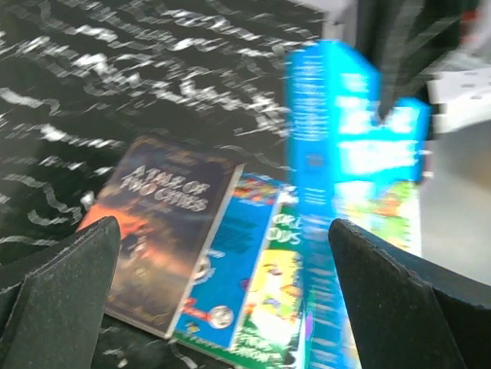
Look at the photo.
Fingers open to 5 inches. Is the blue book at (212,316) narrow enough for them? (Y/N)
=> Y
As seen in the frame, should the dark book at (168,190) be carried up or down to reach the blue book at (212,316)?
=> down
